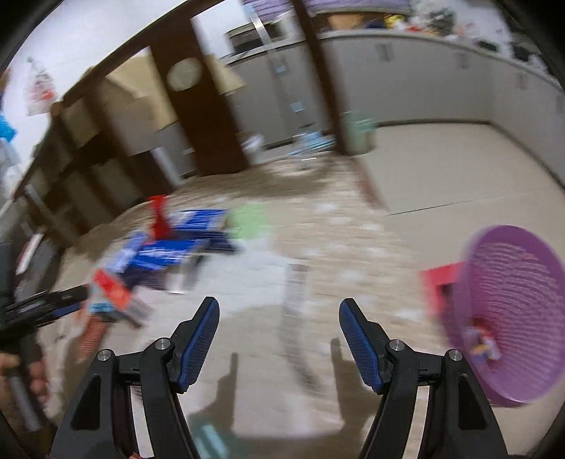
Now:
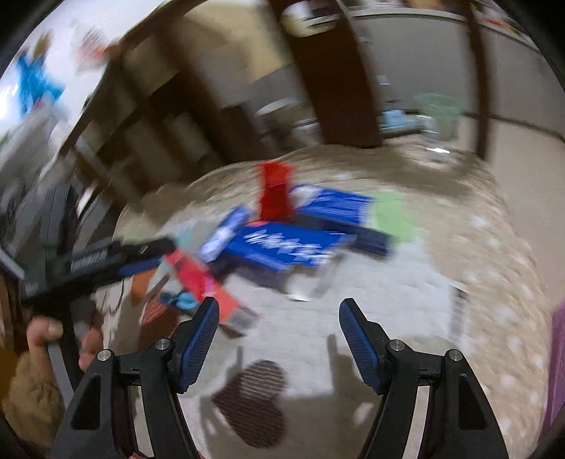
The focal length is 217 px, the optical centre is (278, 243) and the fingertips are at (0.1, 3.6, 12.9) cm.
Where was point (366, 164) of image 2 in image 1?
[238, 185]
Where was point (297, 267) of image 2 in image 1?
[168, 267]
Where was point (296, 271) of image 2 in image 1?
[168, 271]
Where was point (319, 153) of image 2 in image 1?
[201, 183]
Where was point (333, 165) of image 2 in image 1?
[214, 191]
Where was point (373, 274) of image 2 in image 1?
[226, 266]
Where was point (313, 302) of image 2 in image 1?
[188, 294]
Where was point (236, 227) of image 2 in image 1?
[137, 248]
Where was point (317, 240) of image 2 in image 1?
[183, 247]
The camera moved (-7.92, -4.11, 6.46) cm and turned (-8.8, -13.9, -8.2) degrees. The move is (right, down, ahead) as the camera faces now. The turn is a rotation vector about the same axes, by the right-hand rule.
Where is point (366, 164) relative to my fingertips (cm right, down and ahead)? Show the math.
Same point in image 1: (238, 185)
Lens distortion: too large to triangulate
Estimated depth ≈ 25.0 cm
Right of the camera ≈ 11.3 cm
Down from the camera ≈ -10.2 cm
Offset = (right, down, depth) - fingertips = (11.3, -10.2, 25.0) - (0.1, 3.6, 12.9) = (11.2, -13.8, 12.1) cm
Between the fingers? no
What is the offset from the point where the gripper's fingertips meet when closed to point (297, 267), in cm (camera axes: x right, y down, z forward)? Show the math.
Same point in image 1: (168, 267)
Lens distortion: too large to triangulate
Estimated depth ≈ 17.2 cm
Right of the camera = (x - centre x) * depth / focal length = (297 - 278) * 17.2 / 217 = 1.5 cm
Down from the camera = (y - centre y) * depth / focal length = (267 - 243) * 17.2 / 217 = 1.9 cm
Offset = (right, down, depth) - fingertips = (1.5, 1.9, 17.2) - (0.1, 3.6, 12.9) = (1.4, -1.7, 4.3) cm
Between the fingers? no
